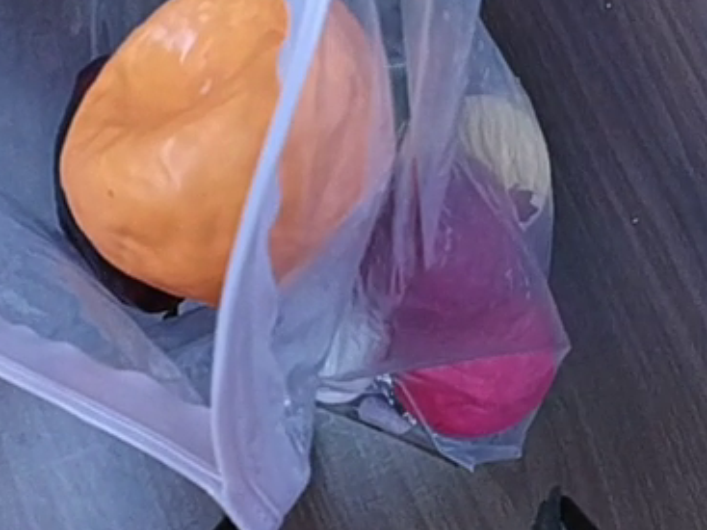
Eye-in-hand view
From the camera's point of view, is pixel x=45, y=403 or pixel x=682, y=209 farther away? -> pixel x=682, y=209
Kindly provide the distance between pixel x=607, y=172 and pixel x=580, y=199. I need it in mm. Roughly is fine. -> 26
I want to know how far pixel x=580, y=199 is from the camera. I need it in mm. Roughly is fine. -> 358
What depth would a depth sensor at the camera report for pixel x=449, y=473, in mm? Roughly is fine. -> 323
depth from camera for pixel x=609, y=459
I need it in mm. Roughly is fine. -> 332
